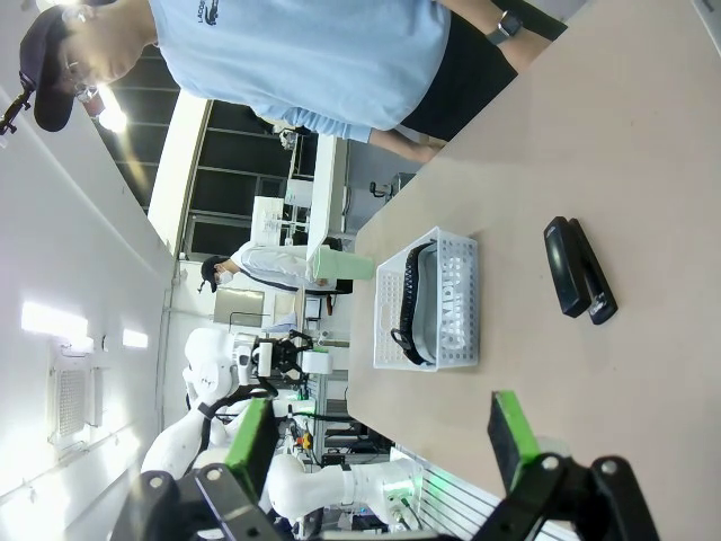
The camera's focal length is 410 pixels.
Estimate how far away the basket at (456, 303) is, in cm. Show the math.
True span ≈ 21.2 cm
Opposite edges: (426, 234), (426, 371)
Span in the image = 371 - 234 = 137 px
Depth = focal length * true span / span in the image = 410 * 21.2 / 137 = 63.4 cm
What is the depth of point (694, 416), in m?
0.235
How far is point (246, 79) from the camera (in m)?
0.668
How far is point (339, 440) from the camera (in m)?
2.415
